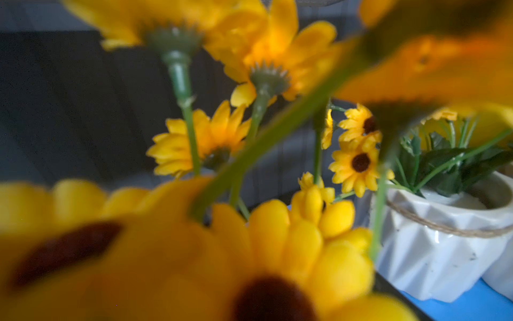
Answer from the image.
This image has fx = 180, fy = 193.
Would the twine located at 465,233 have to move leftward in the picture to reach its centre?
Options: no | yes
yes
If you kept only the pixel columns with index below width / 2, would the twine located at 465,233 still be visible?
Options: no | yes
no
